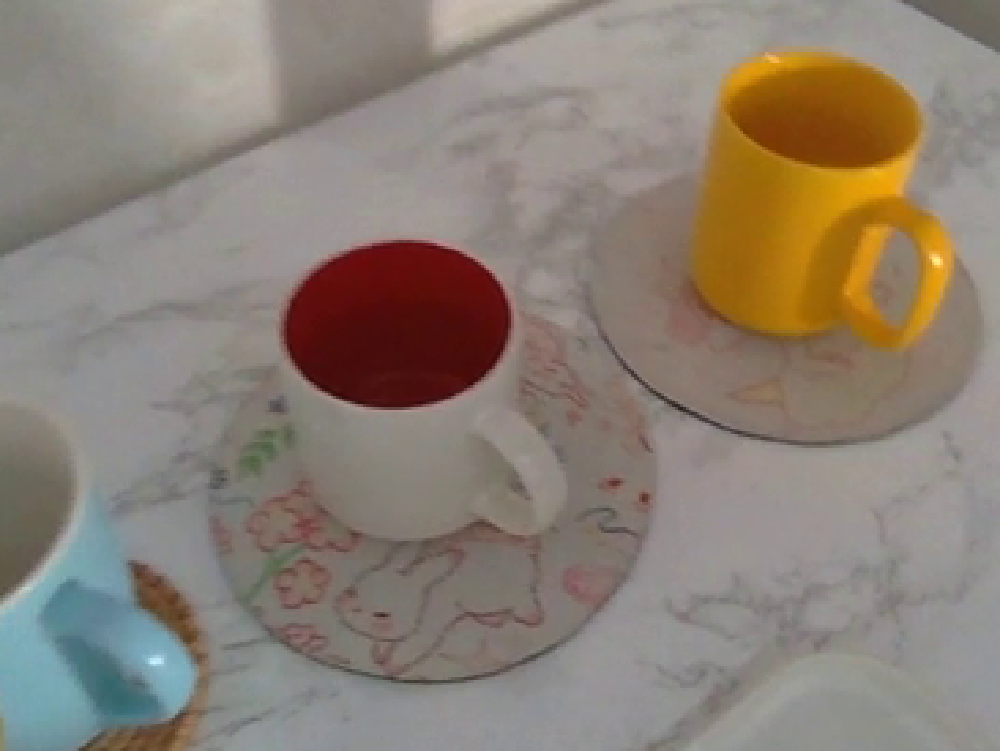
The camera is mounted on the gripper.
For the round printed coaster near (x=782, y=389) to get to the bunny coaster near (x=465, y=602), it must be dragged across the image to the left.
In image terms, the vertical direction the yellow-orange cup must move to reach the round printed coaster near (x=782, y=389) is down.
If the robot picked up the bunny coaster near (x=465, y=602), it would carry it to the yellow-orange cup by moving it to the right in the frame.
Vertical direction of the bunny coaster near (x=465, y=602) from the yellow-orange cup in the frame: down
